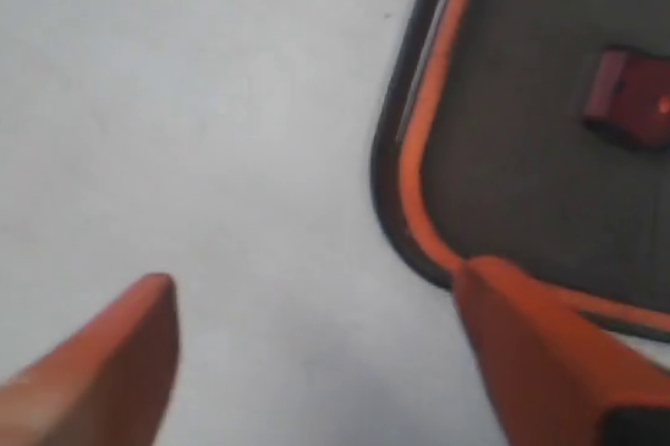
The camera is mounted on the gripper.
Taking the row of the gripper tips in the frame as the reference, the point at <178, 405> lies below it.
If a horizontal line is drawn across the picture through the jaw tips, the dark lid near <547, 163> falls above it.
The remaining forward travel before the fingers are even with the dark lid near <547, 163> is 9 centimeters.
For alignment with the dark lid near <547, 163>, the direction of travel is right.
